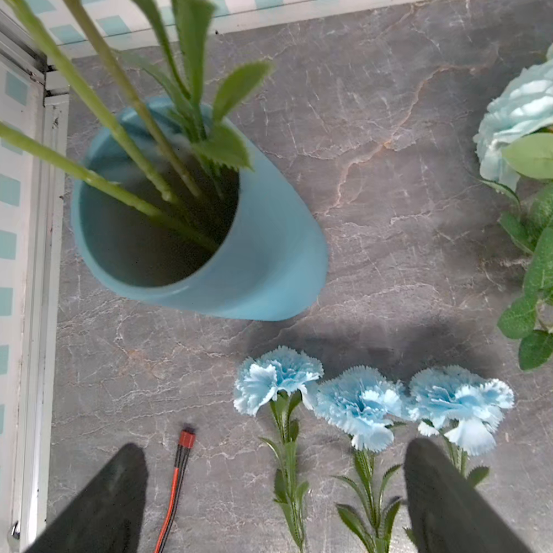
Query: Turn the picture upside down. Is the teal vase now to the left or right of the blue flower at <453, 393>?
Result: right
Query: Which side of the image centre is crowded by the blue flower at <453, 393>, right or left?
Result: right
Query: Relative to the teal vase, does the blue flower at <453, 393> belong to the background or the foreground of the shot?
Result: the background
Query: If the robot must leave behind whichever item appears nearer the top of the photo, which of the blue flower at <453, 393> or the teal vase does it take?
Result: the blue flower
